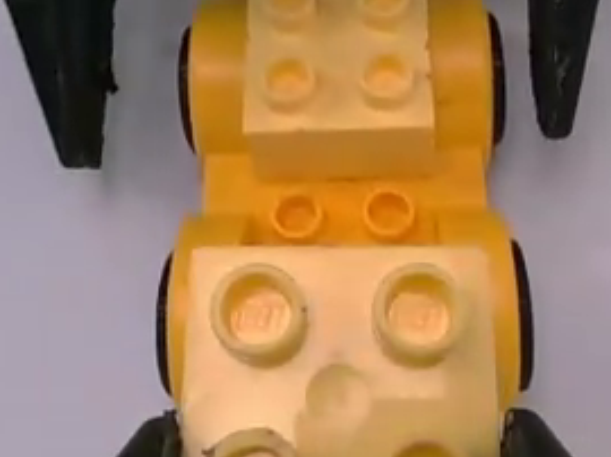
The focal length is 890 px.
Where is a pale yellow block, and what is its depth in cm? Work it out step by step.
Pixel: (340, 107)
Edges: (246, 67), (432, 63)
Size in pixels = sqrt((432 - 246)^2 + (67 - 63)^2) = 186 px
Physical size: about 3.1 cm
Distance = focal length * physical size / size in pixels = 890 * 3.1 / 186 = 14.8 cm
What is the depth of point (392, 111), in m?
0.15
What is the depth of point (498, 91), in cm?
16.8
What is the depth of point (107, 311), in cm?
17.2
